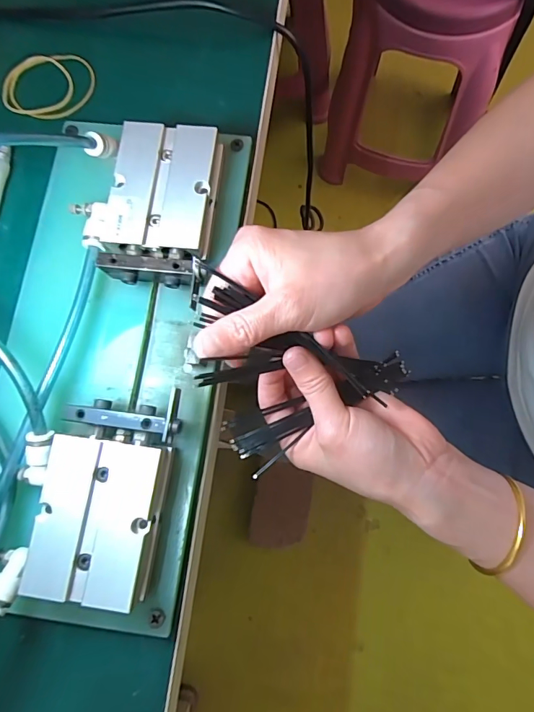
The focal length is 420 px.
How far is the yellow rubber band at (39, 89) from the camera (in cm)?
28.0
